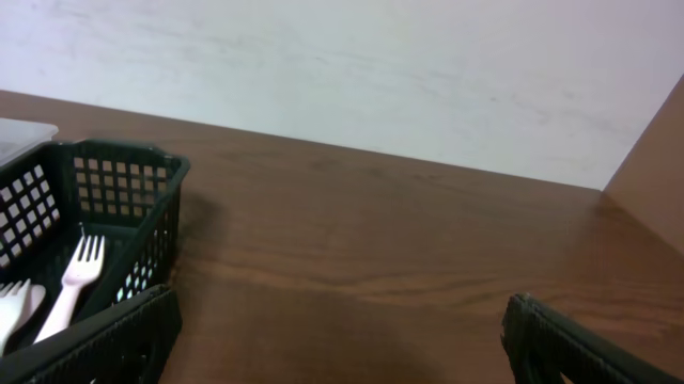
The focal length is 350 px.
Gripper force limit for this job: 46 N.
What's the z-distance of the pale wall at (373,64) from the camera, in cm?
54.7 centimeters
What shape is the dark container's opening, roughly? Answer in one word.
Rectangular
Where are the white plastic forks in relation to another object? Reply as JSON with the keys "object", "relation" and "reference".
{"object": "white forks", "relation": "in", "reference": "dark basket"}
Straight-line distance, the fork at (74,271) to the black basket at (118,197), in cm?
7.7 centimeters
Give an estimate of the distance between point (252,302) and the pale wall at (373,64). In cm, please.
40.6 centimeters
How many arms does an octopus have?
An octopus has eight arms.
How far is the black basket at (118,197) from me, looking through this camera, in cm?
32.9 centimeters
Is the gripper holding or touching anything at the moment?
No, the gripper is empty and its fingers are open.
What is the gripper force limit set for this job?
The gripper force limit is 46 N.
